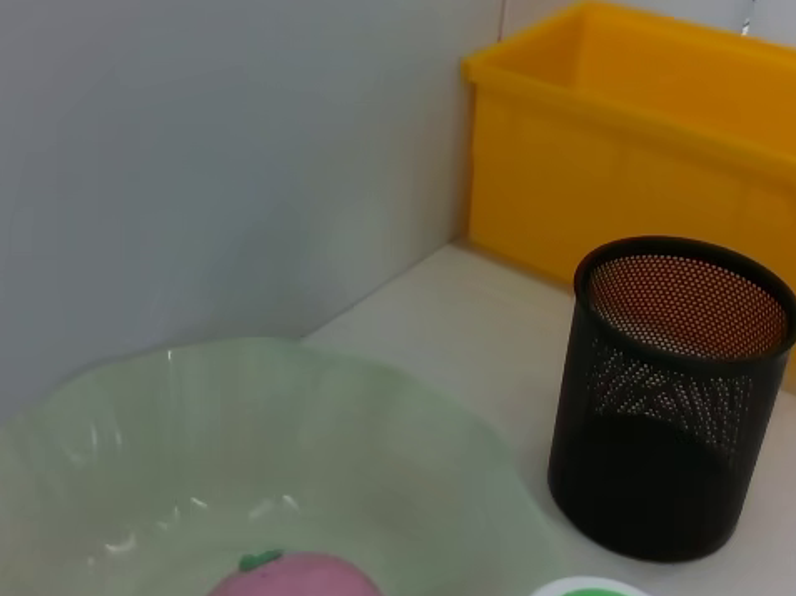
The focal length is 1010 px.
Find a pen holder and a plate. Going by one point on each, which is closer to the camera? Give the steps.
Pen holder: pixel (680, 396), depth ≈ 36.6 cm
Plate: pixel (154, 471), depth ≈ 40.9 cm
Compare the depths: 36.6 < 40.9
Closer: pen holder
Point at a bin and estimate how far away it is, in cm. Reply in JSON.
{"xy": [686, 137], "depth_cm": 47.9}
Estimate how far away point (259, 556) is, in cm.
36.0
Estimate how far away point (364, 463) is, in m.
0.412
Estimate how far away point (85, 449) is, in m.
0.395
